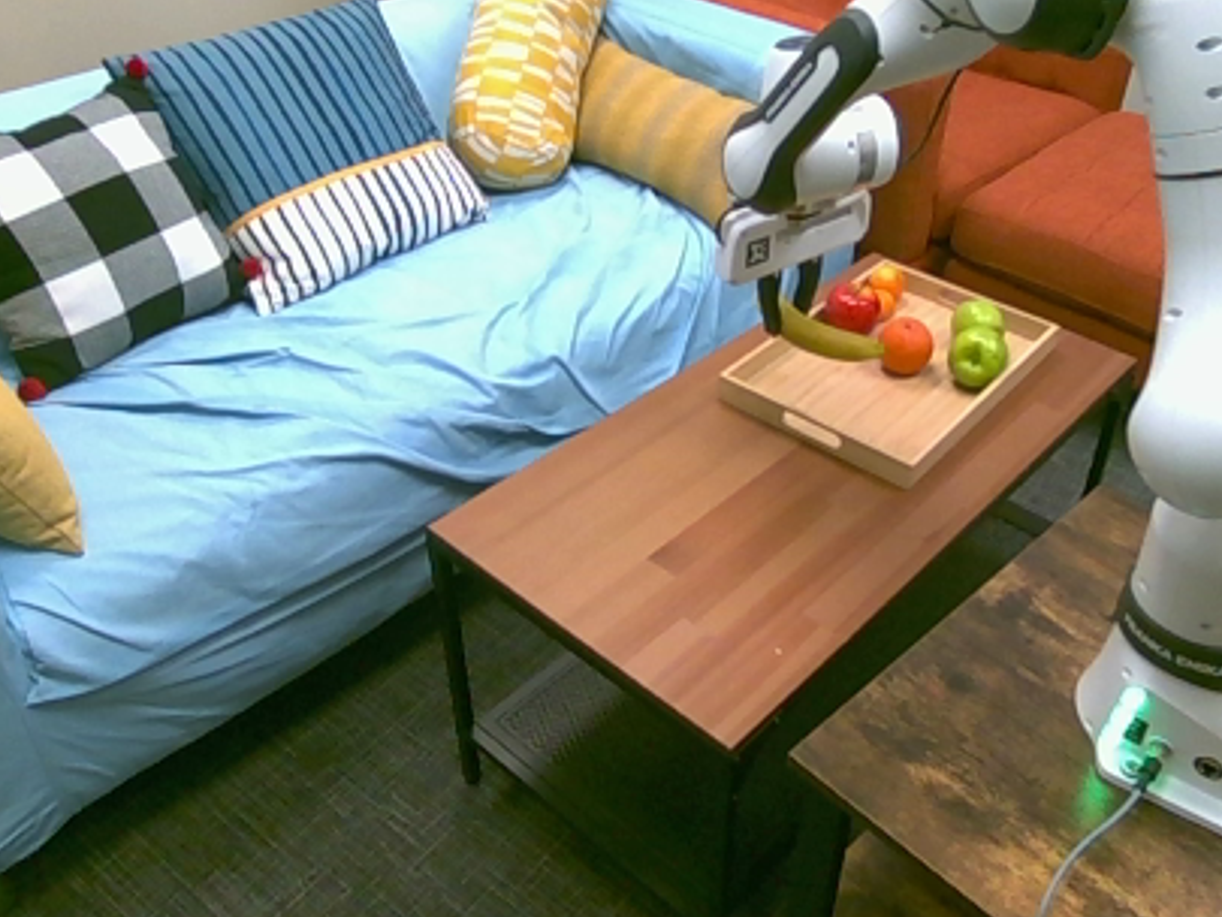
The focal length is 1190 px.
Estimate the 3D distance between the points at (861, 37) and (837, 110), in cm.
7.2
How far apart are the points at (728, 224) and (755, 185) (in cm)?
14.6
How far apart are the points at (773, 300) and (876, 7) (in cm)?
44.6
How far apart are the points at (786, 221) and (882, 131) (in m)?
0.18
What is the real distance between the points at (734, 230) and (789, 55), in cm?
19.1
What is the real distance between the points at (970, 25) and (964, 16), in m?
0.02
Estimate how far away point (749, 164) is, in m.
1.13
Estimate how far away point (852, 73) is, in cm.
100.3
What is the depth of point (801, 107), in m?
1.06
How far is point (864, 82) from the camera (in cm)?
100.9
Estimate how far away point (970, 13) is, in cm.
93.2
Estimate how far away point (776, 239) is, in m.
1.32
